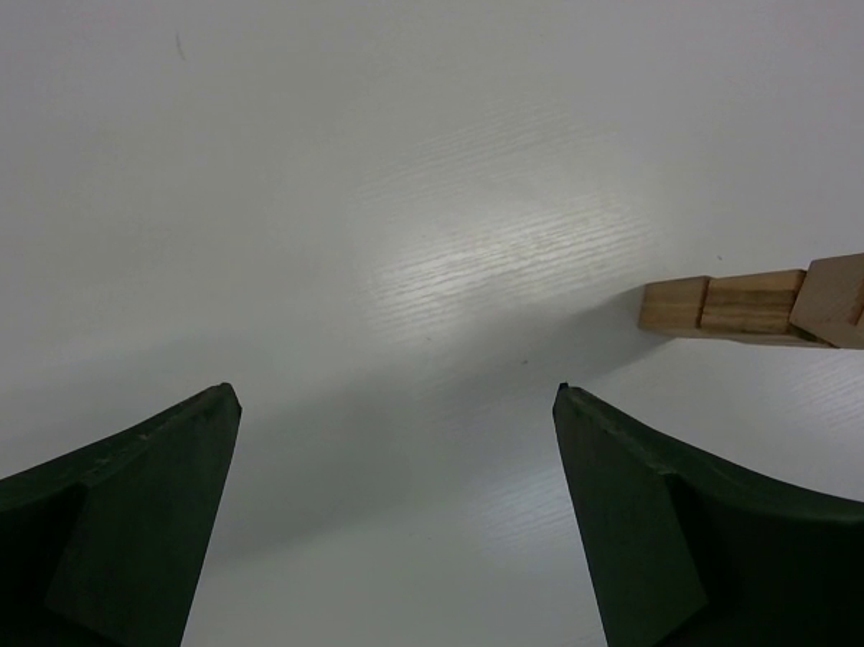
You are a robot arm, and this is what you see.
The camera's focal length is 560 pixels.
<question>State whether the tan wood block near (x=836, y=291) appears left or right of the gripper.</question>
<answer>It's right for the tan wood block near (x=836, y=291).</answer>
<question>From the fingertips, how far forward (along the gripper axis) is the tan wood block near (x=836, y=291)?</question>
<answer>Something like 0.070 m.</answer>
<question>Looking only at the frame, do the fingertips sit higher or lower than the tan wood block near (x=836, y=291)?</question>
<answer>In the frame, the fingertips appear lower than the tan wood block near (x=836, y=291).</answer>
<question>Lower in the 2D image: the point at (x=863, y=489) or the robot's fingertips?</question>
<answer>The point at (x=863, y=489) is lower in the 2D image.</answer>
